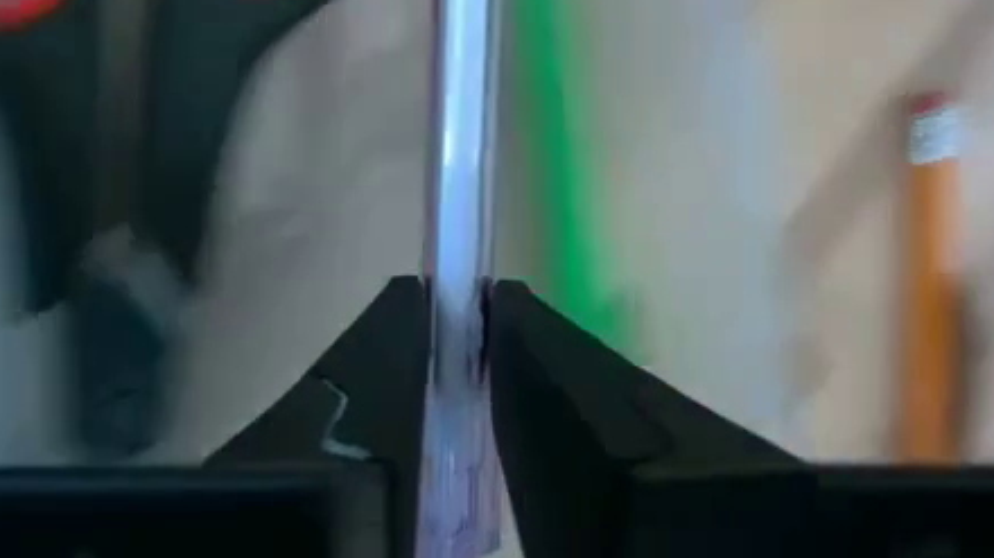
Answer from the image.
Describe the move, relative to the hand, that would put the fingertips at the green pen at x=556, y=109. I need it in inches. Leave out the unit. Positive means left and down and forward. -0.9, -0.8, 1.8
